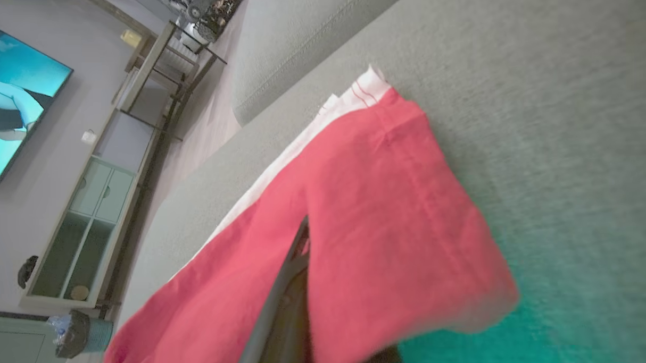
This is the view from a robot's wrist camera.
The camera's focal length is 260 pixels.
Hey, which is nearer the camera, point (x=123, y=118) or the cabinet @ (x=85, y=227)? cabinet @ (x=85, y=227)
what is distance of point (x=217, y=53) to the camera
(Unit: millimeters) 2529
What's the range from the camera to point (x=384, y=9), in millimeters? 363
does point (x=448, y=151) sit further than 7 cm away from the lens Yes.
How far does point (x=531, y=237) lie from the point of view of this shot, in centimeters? 8.9
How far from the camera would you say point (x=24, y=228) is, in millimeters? 1578
